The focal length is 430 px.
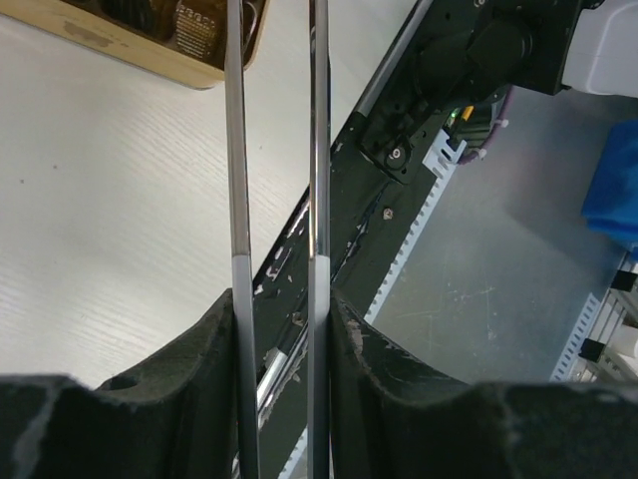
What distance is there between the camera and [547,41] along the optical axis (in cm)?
28.1

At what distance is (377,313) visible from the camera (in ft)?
1.369

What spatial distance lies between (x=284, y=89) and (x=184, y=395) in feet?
0.999

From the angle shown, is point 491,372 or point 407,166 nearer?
point 407,166

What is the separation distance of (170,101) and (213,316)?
0.223 meters

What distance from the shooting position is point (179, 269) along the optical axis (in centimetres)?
30.9

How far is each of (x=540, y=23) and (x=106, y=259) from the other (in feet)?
1.048

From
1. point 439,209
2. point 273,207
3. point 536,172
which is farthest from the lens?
point 536,172

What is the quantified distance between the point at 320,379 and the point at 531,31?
0.911ft

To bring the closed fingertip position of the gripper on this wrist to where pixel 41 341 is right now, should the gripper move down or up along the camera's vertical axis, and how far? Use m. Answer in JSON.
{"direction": "down", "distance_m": 0.047}

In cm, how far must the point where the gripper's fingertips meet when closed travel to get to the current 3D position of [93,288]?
19.1

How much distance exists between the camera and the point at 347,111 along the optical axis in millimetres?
366

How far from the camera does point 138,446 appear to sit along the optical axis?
0.046 metres

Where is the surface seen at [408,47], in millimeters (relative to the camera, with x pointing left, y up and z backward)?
(-77, 168, -383)

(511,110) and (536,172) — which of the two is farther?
(536,172)

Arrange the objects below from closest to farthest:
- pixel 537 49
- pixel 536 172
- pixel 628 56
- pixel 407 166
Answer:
1. pixel 628 56
2. pixel 537 49
3. pixel 407 166
4. pixel 536 172

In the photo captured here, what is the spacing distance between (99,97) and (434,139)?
292 mm

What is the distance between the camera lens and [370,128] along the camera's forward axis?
37.0 centimetres

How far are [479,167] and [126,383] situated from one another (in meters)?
0.453

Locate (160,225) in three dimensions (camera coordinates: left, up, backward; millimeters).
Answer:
(112, 10, -297)

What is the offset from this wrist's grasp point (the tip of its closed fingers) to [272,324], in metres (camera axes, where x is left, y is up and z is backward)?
(0.027, -0.052, -0.209)

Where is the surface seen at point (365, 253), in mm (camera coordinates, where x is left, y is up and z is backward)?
(-41, -13, -397)

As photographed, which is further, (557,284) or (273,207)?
(557,284)

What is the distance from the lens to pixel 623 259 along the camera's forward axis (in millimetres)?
655

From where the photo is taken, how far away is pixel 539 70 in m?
0.294

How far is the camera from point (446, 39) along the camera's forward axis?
0.359 metres

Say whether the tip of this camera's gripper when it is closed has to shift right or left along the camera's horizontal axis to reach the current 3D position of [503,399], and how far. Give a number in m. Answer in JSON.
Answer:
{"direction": "right", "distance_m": 0.027}
